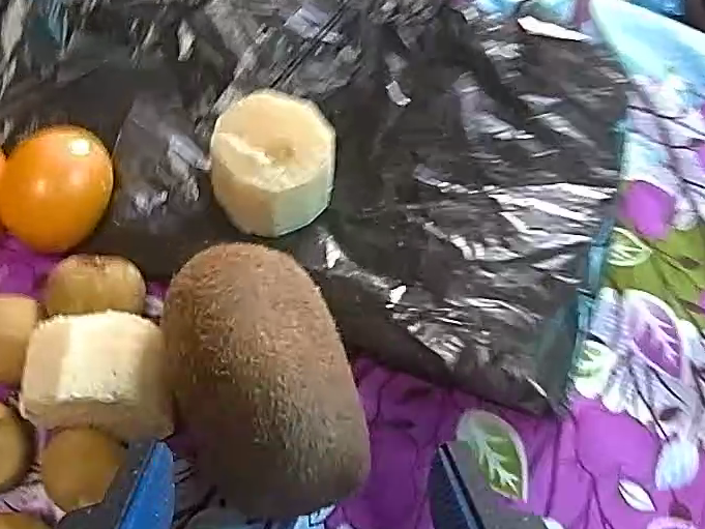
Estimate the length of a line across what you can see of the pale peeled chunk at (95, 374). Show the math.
True span ≈ 2.7 cm
Endpoints: (95, 313), (95, 429)
Span in pixels = 429 − 313 = 116 px
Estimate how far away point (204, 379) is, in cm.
12.3
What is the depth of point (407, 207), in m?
0.179
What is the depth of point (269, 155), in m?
0.171
